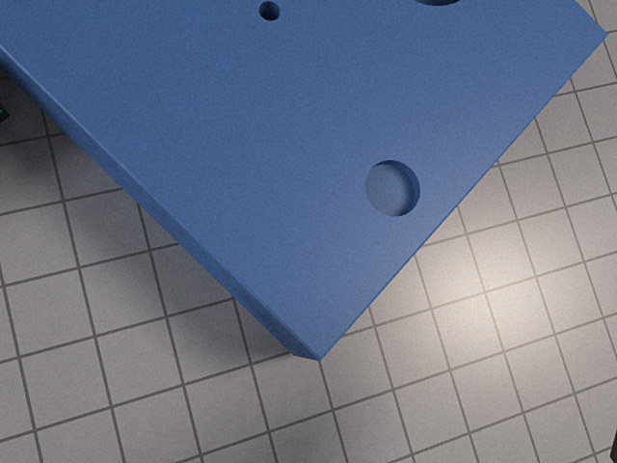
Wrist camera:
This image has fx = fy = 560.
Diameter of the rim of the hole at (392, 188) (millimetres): 13
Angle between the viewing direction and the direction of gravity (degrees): 16
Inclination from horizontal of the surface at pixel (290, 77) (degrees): 0
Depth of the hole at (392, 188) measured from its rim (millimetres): 3
